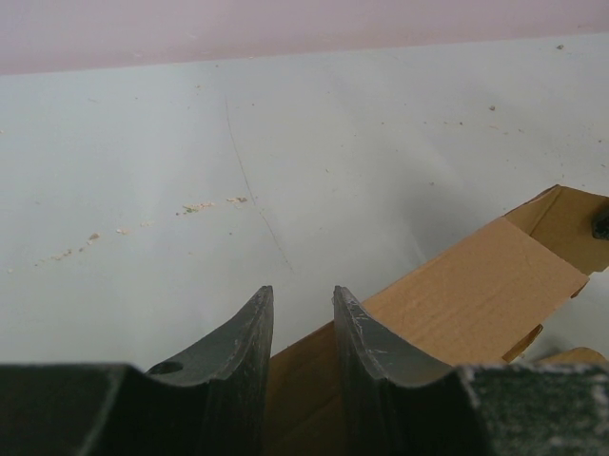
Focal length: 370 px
Q1. Camera distance of point (x=190, y=51)? A rough figure will do.
A1. Close to 479 millimeters.

Q2. Next, the distance between point (x=412, y=173) and point (x=190, y=51). A rough figure will do.
A2. 328 millimeters or so.

Q3. Which is more close to camera, point (x=493, y=339) or point (x=171, y=256)?
A3. Point (x=493, y=339).

